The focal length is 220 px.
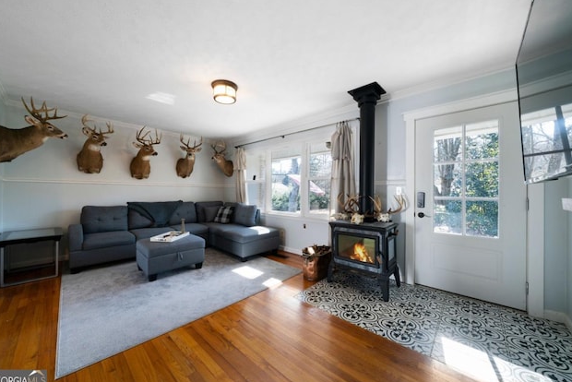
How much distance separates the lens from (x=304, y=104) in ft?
10.5

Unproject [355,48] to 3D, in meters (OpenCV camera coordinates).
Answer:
(0.61, -1.26, 1.95)

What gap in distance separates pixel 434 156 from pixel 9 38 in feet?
13.7

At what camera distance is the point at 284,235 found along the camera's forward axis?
4147 millimetres

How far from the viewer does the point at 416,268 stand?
2.64 metres

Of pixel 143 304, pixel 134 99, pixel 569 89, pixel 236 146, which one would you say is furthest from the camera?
pixel 236 146

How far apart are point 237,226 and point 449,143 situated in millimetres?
3490

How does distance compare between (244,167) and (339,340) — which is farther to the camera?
(244,167)

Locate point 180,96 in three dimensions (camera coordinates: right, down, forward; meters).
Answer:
(-1.42, -1.27, 2.90)

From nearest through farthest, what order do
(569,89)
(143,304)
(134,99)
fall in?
(569,89) < (143,304) < (134,99)

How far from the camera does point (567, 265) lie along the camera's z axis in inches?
74.2

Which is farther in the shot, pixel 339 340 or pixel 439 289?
pixel 439 289

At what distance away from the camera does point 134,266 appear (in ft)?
10.6

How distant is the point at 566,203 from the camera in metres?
1.41

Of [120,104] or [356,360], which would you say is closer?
[356,360]

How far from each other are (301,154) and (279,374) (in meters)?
3.15

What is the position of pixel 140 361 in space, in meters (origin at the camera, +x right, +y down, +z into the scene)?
(-0.98, 1.15, 1.44)

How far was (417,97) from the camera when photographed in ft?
8.73

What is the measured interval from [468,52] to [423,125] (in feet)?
2.53

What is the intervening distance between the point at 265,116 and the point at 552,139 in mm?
3272

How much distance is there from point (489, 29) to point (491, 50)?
13.5 inches

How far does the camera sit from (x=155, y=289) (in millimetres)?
2498

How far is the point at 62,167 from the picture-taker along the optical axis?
347 cm
